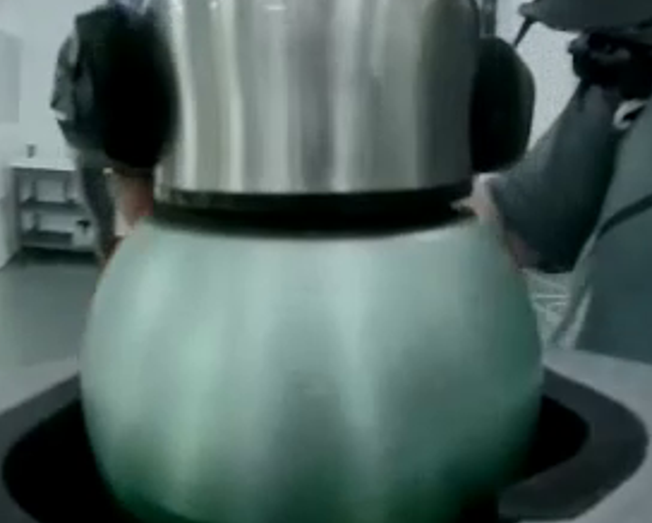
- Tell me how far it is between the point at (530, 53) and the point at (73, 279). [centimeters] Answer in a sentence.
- The distance separating the point at (530, 53) and the point at (73, 279) is roughly 495.7 cm.
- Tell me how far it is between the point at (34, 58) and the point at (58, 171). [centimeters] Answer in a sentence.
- The distance separating the point at (34, 58) and the point at (58, 171) is roughly 91.4 cm.
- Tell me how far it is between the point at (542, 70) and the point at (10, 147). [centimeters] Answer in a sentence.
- The distance separating the point at (542, 70) and the point at (10, 147) is roughly 531.2 cm.
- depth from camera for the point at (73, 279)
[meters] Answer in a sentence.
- The camera sees the point at (73, 279) at a depth of 2.281 m.
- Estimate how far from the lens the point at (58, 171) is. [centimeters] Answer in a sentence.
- The point at (58, 171) is at a depth of 231.3 cm.
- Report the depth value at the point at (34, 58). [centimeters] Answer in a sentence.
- From the viewpoint of this photo, the point at (34, 58) is 197.1 cm away.
